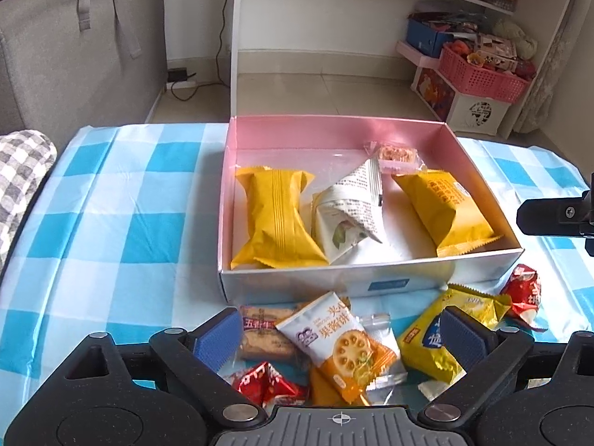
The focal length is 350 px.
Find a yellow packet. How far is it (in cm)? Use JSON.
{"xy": [451, 216], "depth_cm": 28.8}
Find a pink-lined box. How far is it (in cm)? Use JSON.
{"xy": [322, 145], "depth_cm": 38.9}
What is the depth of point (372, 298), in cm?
27.7
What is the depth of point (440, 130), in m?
0.40
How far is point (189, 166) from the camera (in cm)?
33.7
